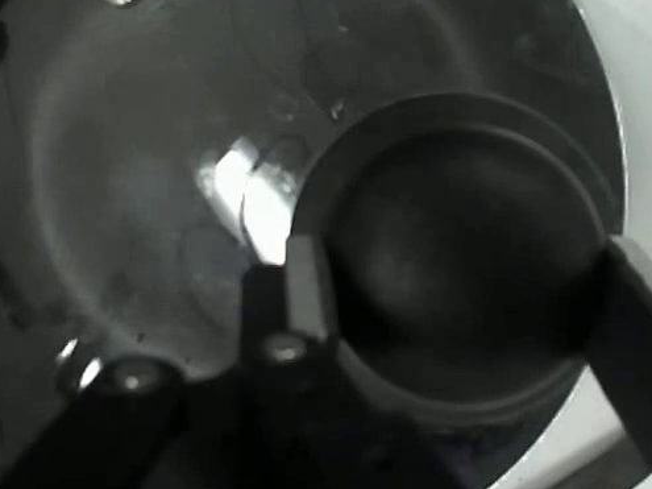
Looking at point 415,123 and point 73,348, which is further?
point 73,348

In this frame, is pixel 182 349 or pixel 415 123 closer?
pixel 415 123

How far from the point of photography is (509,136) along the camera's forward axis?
0.162 meters

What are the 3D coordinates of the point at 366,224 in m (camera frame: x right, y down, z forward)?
(0.007, -0.003, 0.160)

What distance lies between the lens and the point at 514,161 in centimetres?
16.0

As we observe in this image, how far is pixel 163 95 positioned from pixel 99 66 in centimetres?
1.6

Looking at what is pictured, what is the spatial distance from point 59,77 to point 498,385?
0.122 meters

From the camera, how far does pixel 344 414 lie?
0.356 ft

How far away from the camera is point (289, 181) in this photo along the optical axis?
0.699ft

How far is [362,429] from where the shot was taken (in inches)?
4.10

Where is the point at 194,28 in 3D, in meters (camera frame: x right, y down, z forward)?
(-0.030, -0.049, 0.215)

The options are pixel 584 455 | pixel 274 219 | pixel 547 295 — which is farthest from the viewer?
pixel 584 455

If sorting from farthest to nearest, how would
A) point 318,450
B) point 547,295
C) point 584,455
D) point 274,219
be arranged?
point 584,455 → point 274,219 → point 547,295 → point 318,450

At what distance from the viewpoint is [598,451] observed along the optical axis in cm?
41.9

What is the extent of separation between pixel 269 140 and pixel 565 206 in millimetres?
77

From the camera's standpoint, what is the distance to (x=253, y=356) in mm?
127

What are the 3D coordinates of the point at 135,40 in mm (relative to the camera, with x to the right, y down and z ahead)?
(-43, -46, 216)

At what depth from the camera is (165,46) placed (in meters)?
0.215

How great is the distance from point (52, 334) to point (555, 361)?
0.115m

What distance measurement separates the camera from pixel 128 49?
0.216 m

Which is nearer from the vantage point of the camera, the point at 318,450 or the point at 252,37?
the point at 318,450
